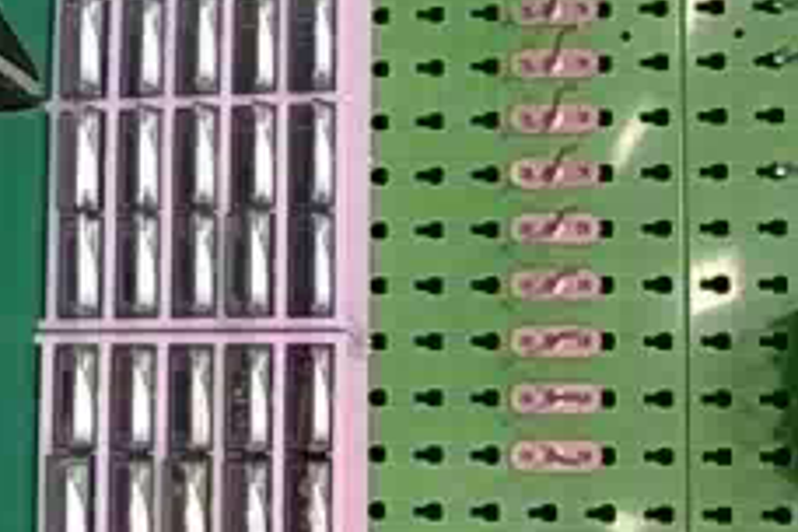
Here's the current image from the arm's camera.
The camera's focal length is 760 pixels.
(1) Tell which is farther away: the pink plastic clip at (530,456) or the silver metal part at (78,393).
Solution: The pink plastic clip
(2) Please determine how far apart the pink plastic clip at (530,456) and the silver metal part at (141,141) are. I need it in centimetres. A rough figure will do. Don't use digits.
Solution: Forty centimetres
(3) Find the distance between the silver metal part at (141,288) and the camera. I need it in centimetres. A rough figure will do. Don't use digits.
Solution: Fifty-three centimetres
